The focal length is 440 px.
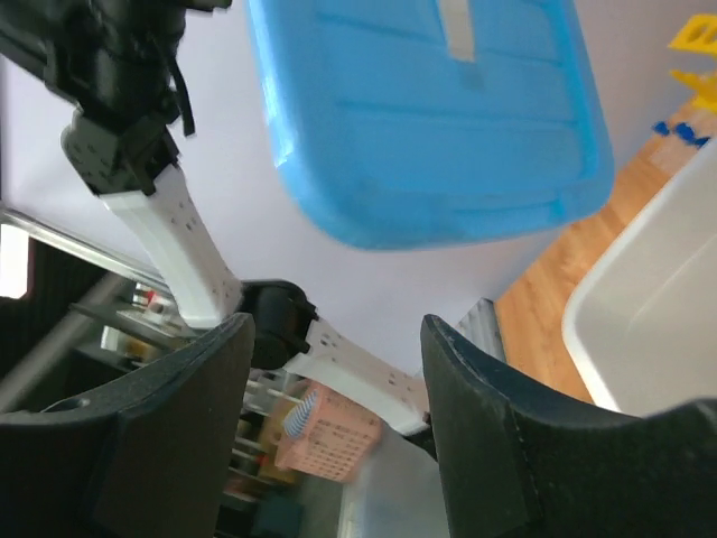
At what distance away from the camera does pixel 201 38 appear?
634 mm

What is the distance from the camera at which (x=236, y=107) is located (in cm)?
69.1

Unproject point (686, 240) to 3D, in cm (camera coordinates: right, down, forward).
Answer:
(24.6, -1.9, 32.1)

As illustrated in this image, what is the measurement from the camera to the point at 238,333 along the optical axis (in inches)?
5.00

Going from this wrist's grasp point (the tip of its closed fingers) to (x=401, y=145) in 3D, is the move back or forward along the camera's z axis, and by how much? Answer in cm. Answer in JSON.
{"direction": "forward", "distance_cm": 5.3}

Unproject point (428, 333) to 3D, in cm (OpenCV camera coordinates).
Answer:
(2.2, 2.0, 13.2)

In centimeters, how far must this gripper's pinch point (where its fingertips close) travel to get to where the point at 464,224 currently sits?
9.4

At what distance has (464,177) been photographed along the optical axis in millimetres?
216

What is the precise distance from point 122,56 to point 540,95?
285 mm

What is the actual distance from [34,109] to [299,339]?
648 mm

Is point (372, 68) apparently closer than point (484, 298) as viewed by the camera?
Yes

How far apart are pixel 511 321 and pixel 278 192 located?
1.516 feet

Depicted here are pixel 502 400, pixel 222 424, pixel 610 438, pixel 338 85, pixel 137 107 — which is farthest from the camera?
pixel 137 107

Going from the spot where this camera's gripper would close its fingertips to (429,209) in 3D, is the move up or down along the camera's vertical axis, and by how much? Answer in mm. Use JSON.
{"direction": "up", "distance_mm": 46}

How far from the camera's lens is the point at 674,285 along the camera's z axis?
13.11 inches

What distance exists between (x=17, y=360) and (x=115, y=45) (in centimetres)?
399.9

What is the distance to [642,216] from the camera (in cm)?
32.7

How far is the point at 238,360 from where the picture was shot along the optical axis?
0.419ft

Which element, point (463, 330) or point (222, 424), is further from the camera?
point (463, 330)

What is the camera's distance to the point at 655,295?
338mm

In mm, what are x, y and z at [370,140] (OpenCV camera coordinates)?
(7, -56, 194)

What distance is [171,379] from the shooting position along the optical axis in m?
0.087

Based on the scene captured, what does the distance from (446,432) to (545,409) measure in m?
0.043

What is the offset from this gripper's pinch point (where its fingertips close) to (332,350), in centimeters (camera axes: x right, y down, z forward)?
(-2.1, 8.2, 37.5)

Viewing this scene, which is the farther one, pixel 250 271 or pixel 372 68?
pixel 250 271

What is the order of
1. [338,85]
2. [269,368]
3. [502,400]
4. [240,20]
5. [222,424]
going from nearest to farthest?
[502,400]
[222,424]
[338,85]
[269,368]
[240,20]

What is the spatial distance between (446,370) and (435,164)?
0.128 meters
